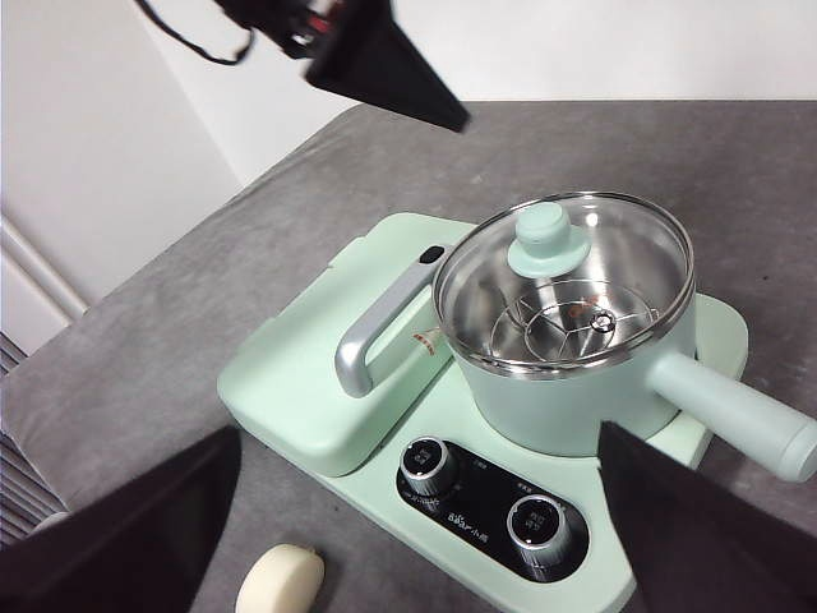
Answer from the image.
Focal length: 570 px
Q: Quick one: in the image, is the handle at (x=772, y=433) right of the lid knob or left of it?
A: right
Q: Is the lid knob more than 7.1 cm wide from edge to edge?
A: no
Q: In this photo, which way must the handle travel vertically to reach the lid knob: up or down?
A: up
